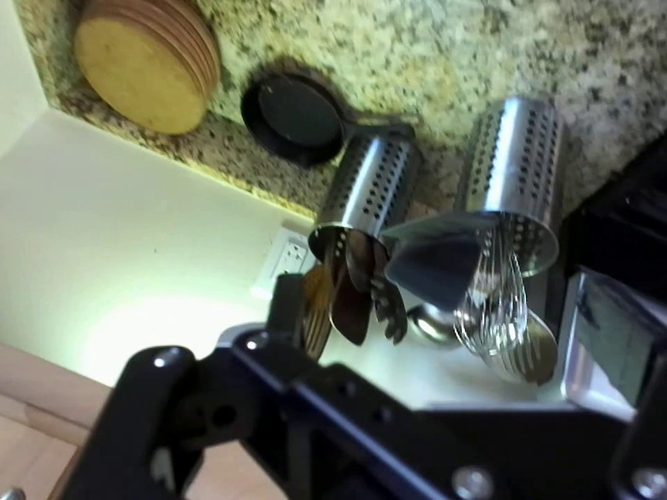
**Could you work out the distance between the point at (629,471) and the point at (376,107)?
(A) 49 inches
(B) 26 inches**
B

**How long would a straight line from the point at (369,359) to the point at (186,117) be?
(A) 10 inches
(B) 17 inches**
B

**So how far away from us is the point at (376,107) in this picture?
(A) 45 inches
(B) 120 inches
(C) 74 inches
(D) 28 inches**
D

